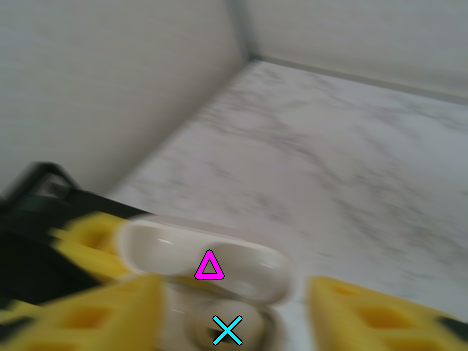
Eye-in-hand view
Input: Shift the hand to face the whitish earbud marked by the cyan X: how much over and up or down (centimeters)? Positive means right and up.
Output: (-0.2, -0.6)
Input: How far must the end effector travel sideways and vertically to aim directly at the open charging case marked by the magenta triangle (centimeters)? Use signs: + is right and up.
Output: (-0.8, 0.6)
